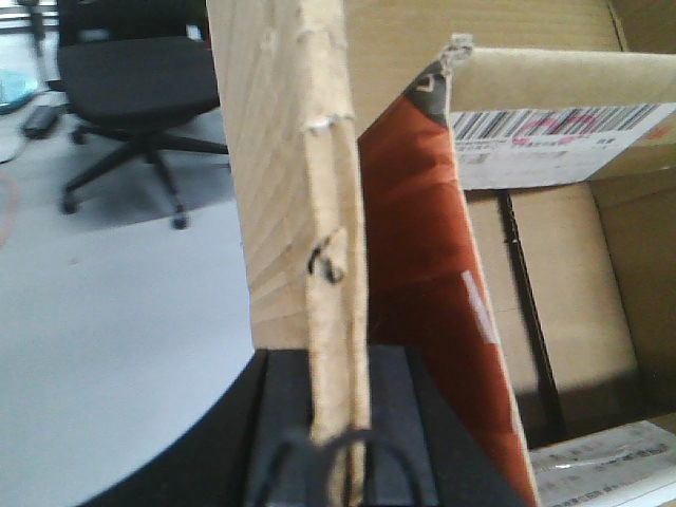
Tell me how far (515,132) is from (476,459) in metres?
0.185

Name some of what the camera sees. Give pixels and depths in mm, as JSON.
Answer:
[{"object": "barcode label", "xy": [559, 136], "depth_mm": 245}, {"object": "red-orange flat pack", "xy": [424, 263], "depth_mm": 176}, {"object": "cardboard carton", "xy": [285, 160], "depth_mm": 115}]

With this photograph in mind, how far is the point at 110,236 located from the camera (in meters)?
1.336

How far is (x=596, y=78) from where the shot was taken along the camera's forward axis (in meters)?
0.208

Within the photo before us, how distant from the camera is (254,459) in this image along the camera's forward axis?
7.7 cm

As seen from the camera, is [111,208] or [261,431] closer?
[261,431]

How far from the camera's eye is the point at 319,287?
9.3 cm

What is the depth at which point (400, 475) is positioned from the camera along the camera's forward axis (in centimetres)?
7.2

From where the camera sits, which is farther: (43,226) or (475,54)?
(43,226)

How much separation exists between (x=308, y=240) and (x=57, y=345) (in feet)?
3.959

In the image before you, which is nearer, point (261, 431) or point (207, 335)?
point (261, 431)

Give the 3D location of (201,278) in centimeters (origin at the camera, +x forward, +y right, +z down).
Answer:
(131.7, -31.6, 12.3)

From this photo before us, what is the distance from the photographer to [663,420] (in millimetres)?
275

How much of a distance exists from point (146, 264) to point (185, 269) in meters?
0.097

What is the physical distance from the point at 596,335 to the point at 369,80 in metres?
0.200

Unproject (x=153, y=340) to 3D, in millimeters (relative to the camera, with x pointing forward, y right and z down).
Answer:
(1225, -404, 259)

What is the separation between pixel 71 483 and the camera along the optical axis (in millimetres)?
1005

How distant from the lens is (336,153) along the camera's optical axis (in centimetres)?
9.6
